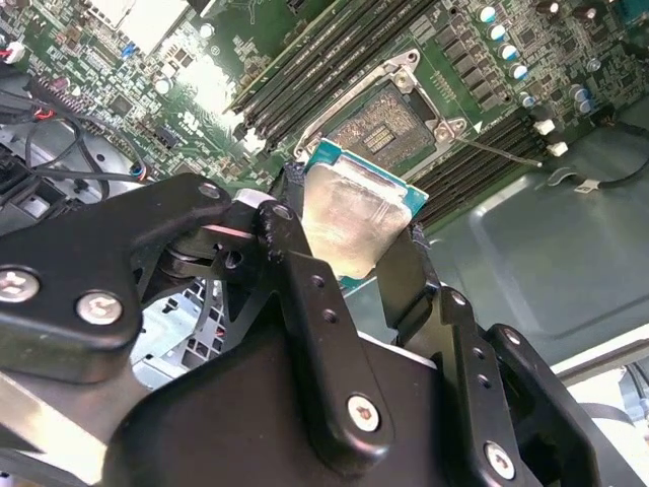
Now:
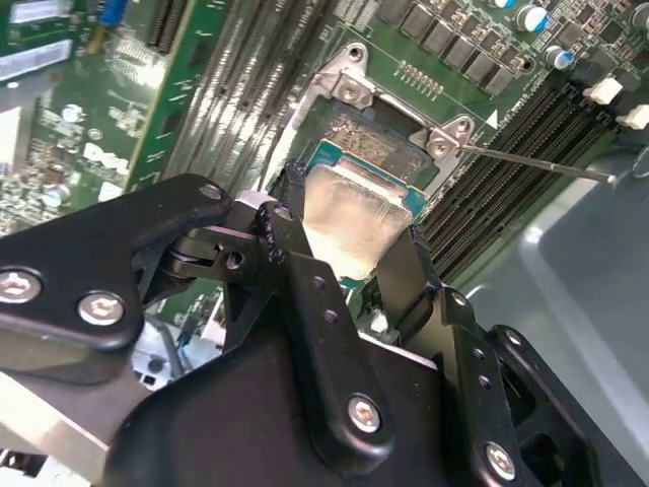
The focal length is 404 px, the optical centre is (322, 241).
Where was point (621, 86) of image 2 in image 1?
[554, 127]
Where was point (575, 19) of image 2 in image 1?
[540, 80]
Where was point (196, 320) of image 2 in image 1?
hidden
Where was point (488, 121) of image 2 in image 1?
[475, 126]
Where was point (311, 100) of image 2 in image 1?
[374, 78]
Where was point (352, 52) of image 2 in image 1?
[410, 55]
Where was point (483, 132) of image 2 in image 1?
[469, 133]
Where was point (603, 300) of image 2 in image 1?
[514, 250]
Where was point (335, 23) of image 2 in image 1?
[406, 34]
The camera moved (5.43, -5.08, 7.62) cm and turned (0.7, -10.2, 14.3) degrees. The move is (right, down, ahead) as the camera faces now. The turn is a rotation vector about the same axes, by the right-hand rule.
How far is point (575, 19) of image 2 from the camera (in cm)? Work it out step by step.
Same point in image 1: (540, 80)
Lens distortion: small
Without the rotation = (540, 80) rotated by (-0.7, 10.2, -14.3) degrees = (587, 4)
Parallax in y = 4 - 19 = -15 px
Pixels from centre = 4 - 241 = -237 px
Depth = (focal length * move down - pixels from centre * move ahead) / parallax = (404 * (-5.08) - (-237) * 7.62) / (-15) = (-2052.32 - (-1805.94)) / (-15) = -246.38 / (-15) = 16.4 cm
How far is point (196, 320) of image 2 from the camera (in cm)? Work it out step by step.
Same point in image 1: hidden, so can't triangulate
Depth by eye ≈ 24.7 cm
